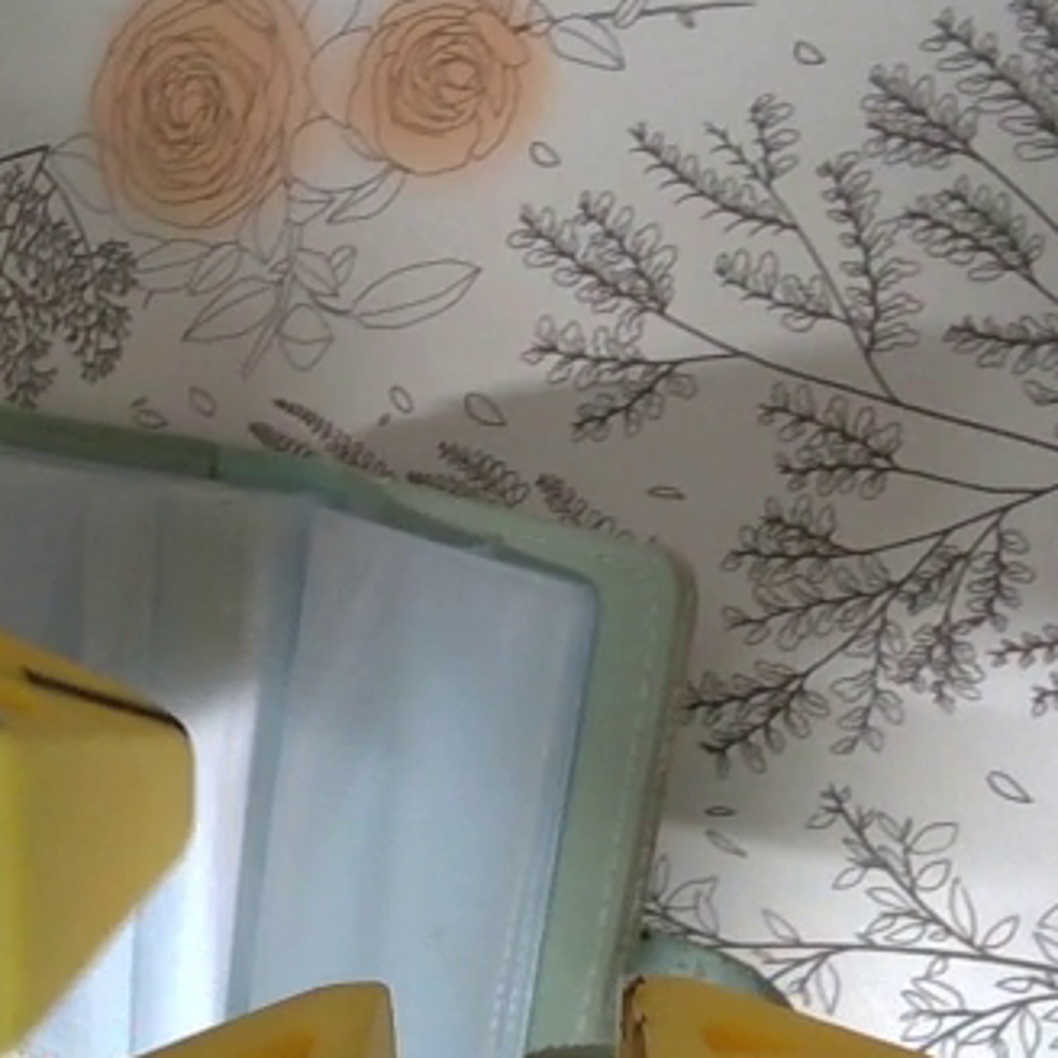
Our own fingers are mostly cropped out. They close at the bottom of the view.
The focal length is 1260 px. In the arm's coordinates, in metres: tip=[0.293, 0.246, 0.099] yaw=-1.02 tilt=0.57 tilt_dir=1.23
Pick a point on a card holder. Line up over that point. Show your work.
Card holder: pixel (420, 682)
Going straight down, the gripper lands at: (730, 813)
Offset right in the picture ≈ -0.042 m
Offset up in the picture ≈ 0.018 m
Picture right, in the arm's axes = (cos(yaw), sin(yaw)) = (cos(-1.02), sin(-1.02)) = (0.523, -0.852)
Picture up, in the arm's axes = (-sin(yaw), cos(yaw)) = (0.852, 0.523)
Move = offset right * picture right + offset up * picture up = -0.042 * (0.523, -0.852) + 0.018 * (0.852, 0.523) = (-0.007, 0.045) m
New position = tip + move = (0.293, 0.246) + (-0.007, 0.045) = (0.286, 0.291) m
Length of the move = sqrt((-0.007)^2 + 0.045^2) = 0.046 m
Lined up already (within 0.02 m)? 0.046 >= 0.02, so no
